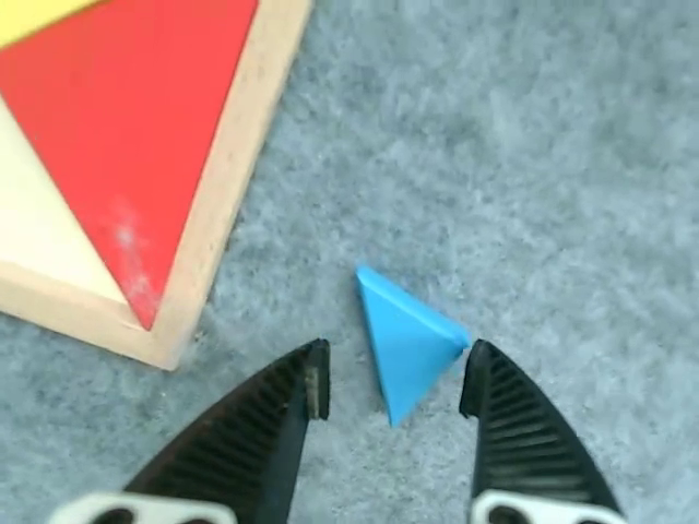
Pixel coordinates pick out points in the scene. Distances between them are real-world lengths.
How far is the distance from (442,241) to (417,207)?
0.011m

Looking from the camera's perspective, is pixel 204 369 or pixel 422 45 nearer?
pixel 422 45

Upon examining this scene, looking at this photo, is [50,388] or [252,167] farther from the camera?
[50,388]

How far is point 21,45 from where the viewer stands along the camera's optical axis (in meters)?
0.102

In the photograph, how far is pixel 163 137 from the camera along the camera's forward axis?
0.109m

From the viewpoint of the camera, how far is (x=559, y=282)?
0.430ft

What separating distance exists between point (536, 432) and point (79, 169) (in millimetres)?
111

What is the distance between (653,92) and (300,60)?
8.2 cm

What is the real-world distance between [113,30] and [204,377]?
89 mm

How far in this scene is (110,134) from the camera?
0.355ft

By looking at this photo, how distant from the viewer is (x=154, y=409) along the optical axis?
14.3cm

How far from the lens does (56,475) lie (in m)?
0.152

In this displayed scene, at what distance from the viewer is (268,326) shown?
135 millimetres

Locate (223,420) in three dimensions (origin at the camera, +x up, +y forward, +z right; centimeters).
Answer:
(-3.0, 9.3, -2.6)

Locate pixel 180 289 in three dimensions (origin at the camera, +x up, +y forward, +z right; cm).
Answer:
(-0.7, 12.2, -4.5)

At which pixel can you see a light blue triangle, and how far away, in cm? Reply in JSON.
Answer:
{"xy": [406, 340], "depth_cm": 12.7}

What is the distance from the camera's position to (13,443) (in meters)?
0.148
